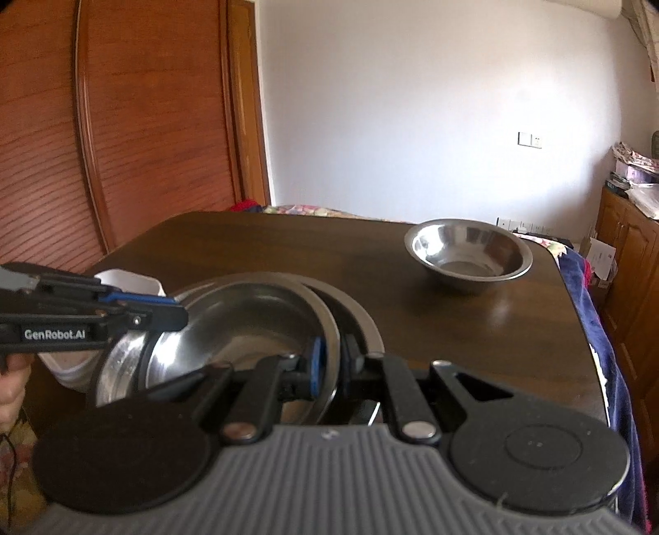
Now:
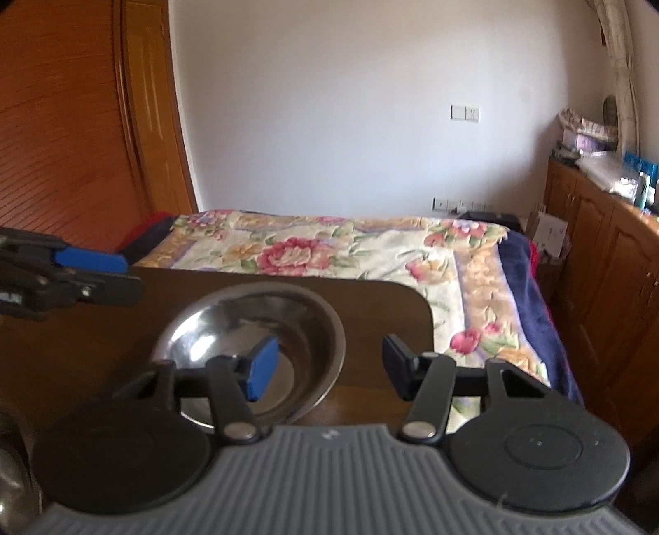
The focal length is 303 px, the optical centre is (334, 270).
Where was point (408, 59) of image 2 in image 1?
[482, 85]
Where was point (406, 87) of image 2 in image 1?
[480, 111]
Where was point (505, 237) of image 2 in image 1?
[564, 252]
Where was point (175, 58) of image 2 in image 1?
[260, 59]
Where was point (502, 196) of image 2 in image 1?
[558, 221]
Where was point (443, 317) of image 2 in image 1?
hidden
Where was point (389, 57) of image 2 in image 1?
[465, 82]
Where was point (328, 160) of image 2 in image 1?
[404, 172]
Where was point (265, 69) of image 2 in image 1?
[349, 80]
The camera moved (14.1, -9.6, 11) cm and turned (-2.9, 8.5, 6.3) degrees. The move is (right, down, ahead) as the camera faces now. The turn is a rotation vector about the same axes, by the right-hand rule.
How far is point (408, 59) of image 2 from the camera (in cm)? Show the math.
Same point in image 1: (482, 85)
Lens distortion: too large to triangulate
Estimated depth ≈ 135.6 cm
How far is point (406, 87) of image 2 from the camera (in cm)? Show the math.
Same point in image 1: (480, 111)
Lens distortion: too large to triangulate
Estimated depth ≈ 145.7 cm
